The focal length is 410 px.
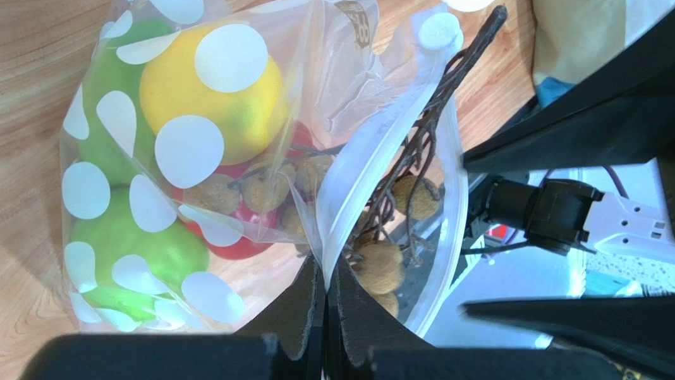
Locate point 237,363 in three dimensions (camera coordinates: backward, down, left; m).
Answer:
(-0.032, 0.014, 0.008)

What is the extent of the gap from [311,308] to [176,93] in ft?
0.40

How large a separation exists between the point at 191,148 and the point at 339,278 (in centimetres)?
9.4

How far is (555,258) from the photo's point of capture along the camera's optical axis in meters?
0.83

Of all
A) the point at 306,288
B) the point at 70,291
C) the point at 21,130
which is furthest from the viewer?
the point at 70,291

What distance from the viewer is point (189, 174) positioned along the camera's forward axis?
17.1 cm

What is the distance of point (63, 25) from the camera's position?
0.23m

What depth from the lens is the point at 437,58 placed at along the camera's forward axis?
161 millimetres

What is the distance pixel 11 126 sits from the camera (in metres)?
0.23

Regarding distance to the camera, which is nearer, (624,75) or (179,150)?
(624,75)

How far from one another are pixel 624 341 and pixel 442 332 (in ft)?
1.66

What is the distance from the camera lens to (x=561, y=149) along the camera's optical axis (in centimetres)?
16.4

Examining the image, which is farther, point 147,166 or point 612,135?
point 147,166

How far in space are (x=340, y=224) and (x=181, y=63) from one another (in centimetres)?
10.1

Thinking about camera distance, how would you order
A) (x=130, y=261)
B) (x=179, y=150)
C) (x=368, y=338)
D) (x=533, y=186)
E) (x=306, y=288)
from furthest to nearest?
(x=533, y=186) > (x=130, y=261) > (x=179, y=150) > (x=306, y=288) > (x=368, y=338)

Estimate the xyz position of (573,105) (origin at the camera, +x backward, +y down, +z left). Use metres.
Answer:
(-0.149, -0.030, -0.084)

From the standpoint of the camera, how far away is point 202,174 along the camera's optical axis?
17.1 cm

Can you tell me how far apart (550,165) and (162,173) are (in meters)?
0.17

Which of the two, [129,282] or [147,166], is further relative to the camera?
[129,282]

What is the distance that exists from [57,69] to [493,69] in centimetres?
47.7

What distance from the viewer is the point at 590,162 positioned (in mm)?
173

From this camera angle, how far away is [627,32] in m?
0.48

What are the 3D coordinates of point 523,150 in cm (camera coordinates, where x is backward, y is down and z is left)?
(-16.6, -1.6, -7.5)
